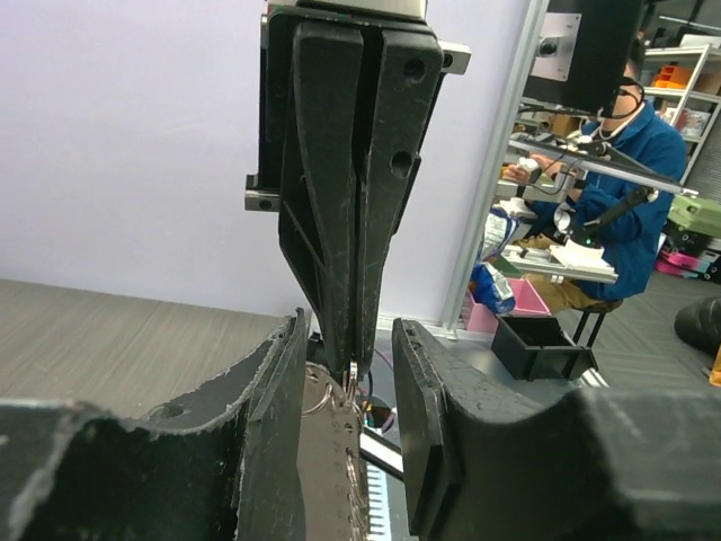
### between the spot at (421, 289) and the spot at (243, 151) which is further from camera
spot at (421, 289)

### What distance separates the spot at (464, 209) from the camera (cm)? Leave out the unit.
86.6

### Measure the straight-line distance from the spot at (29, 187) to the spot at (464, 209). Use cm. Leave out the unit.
82.8

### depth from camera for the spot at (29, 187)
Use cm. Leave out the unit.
82.3

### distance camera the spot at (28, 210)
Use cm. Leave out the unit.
84.0

